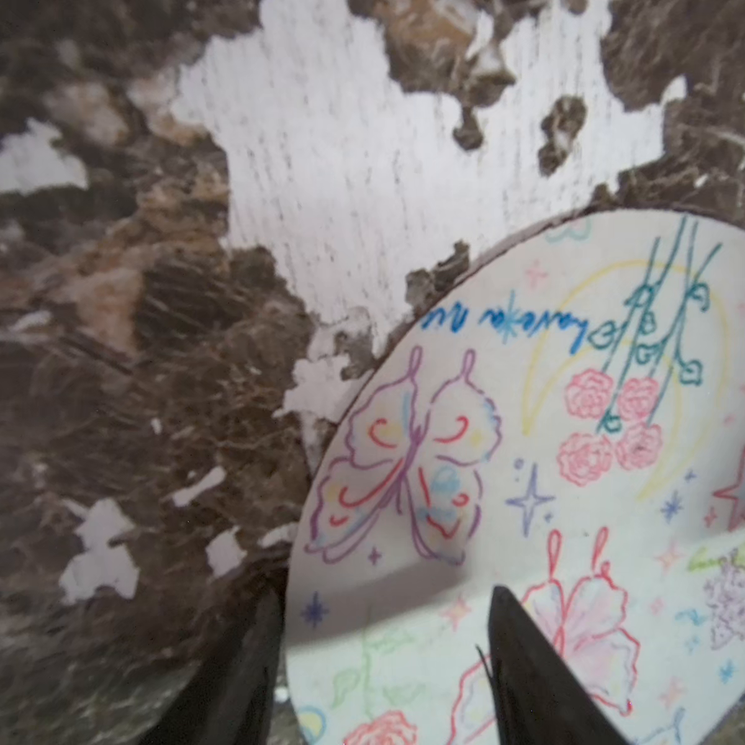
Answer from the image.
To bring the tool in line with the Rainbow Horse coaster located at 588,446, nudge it right.
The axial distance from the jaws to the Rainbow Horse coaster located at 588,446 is 2cm.
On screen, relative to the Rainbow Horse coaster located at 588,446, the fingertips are lower.
